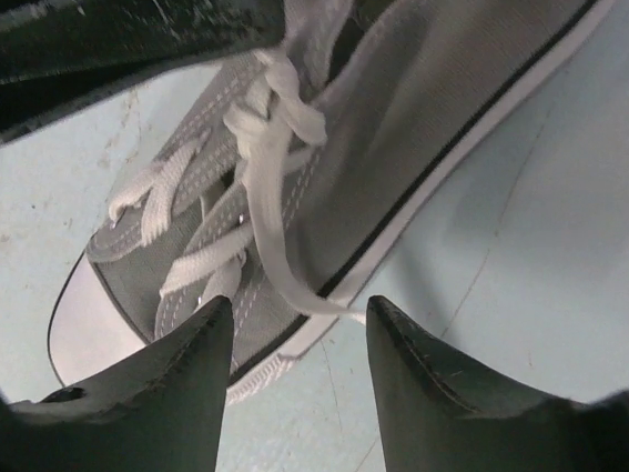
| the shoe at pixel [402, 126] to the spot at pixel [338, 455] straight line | 0.128 m |
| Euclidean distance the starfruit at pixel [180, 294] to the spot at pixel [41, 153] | not in the image |
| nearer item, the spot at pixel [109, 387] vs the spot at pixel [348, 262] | the spot at pixel [109, 387] |
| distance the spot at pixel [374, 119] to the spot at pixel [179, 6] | 0.062 m |
